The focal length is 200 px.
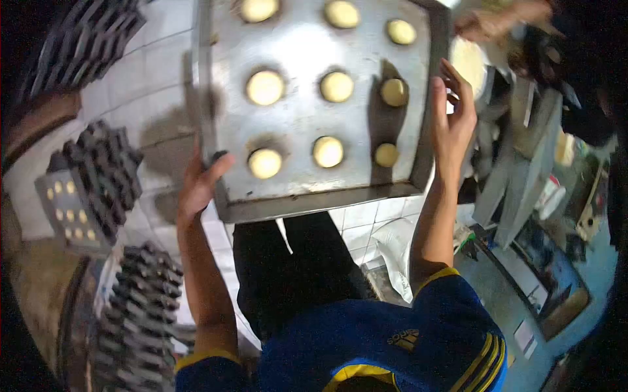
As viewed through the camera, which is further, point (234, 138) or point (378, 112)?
point (378, 112)

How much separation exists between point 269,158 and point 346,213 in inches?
48.10

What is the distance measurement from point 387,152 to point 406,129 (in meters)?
0.07

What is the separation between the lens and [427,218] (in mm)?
321

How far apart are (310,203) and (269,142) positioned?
0.14 meters

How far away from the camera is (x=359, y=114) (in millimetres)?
348

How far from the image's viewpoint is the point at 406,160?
434 mm

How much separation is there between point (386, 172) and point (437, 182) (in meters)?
0.17

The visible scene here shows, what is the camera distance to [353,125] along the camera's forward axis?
359 millimetres

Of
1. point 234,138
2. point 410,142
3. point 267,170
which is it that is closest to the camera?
point 234,138

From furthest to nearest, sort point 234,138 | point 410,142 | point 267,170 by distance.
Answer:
point 410,142 > point 267,170 > point 234,138

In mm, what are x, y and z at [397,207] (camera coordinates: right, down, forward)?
(722, 76, 1642)

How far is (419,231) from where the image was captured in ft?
1.15

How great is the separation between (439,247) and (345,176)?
23.5 cm

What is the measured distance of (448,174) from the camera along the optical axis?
256 mm

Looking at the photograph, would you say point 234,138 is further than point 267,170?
No

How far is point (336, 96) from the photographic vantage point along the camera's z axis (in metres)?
0.31

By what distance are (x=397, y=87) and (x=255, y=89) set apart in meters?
0.25

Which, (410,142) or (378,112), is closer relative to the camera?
(378,112)

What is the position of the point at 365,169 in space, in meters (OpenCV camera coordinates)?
(0.109, -0.062, 0.417)

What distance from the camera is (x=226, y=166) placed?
274mm

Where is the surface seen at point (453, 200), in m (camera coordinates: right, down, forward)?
(0.228, 0.003, 0.276)

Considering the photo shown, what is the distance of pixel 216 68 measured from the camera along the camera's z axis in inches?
9.48
